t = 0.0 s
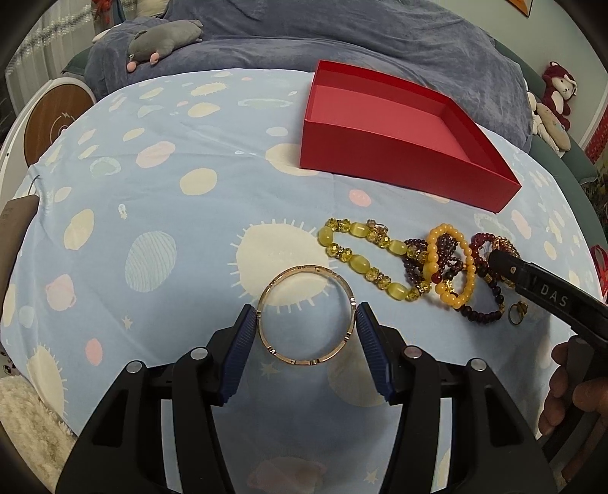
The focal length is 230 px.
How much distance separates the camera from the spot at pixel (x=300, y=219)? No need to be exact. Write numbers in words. Seven inches.
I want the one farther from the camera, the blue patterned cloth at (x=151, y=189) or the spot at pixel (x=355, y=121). The spot at pixel (x=355, y=121).
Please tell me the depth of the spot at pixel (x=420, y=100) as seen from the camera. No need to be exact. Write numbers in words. Twelve inches.
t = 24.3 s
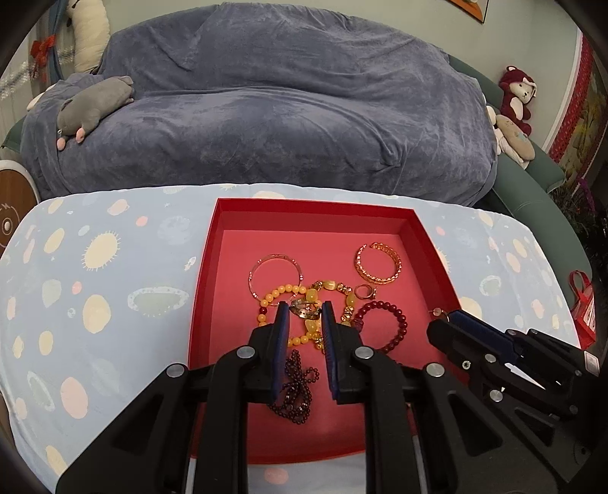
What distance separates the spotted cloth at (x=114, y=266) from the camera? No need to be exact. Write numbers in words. Eight inches.
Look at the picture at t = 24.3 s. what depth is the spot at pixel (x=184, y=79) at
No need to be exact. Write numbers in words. Thirty-one inches.
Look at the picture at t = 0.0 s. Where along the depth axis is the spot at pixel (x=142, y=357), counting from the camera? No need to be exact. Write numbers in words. Four inches.
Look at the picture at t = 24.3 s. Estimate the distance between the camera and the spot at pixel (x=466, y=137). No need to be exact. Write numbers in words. Thirty-three inches.
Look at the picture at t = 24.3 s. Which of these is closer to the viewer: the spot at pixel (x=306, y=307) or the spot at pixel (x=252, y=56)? The spot at pixel (x=306, y=307).
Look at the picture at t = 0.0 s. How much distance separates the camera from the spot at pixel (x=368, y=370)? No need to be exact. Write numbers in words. Five inches.
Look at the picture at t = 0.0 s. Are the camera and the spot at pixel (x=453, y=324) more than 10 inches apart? No.
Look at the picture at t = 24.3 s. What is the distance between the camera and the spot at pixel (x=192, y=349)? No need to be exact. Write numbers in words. Six inches.
